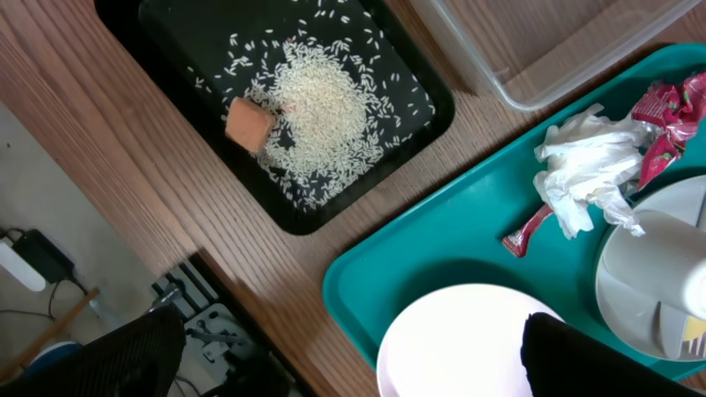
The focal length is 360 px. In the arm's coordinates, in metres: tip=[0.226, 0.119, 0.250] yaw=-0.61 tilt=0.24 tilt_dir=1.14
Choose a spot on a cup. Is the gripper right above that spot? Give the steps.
Cup: at (655, 263)
Going straight down, the gripper lands at: (364, 175)
Offset right in the picture ~ 0.240 m
Offset up in the picture ~ -0.057 m
Picture right, in the arm's axes = (cos(yaw), sin(yaw)) = (cos(-0.61), sin(-0.61)) = (0.820, -0.573)
Picture up, in the arm's axes = (-sin(yaw), cos(yaw)) = (0.573, 0.820)
Move = offset right * picture right + offset up * picture up = 0.240 * (0.820, -0.573) + (-0.057) * (0.573, 0.820) = (0.164, -0.184) m
New position = tip + move = (0.226, 0.119) + (0.164, -0.184) = (0.390, -0.065) m
Length of the move = sqrt(0.164**2 + (-0.184)**2) = 0.246 m
Lined up (within 0.02 m)? 0.246 >= 0.02, so no
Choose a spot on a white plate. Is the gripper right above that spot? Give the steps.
White plate: at (629, 308)
Going straight down, the gripper lands at: (364, 175)
Offset right in the picture ~ 0.268 m
Offset up in the picture ~ -0.127 m
Picture right, in the arm's axes = (cos(yaw), sin(yaw)) = (cos(-0.61), sin(-0.61)) = (0.820, -0.573)
Picture up, in the arm's axes = (-sin(yaw), cos(yaw)) = (0.573, 0.820)
Move = offset right * picture right + offset up * picture up = 0.268 * (0.820, -0.573) + (-0.127) * (0.573, 0.820) = (0.147, -0.258) m
New position = tip + move = (0.226, 0.119) + (0.147, -0.258) = (0.373, -0.139) m
Length of the move = sqrt(0.147**2 + (-0.258)**2) = 0.297 m
Lined up (within 0.02 m)? 0.297 >= 0.02, so no
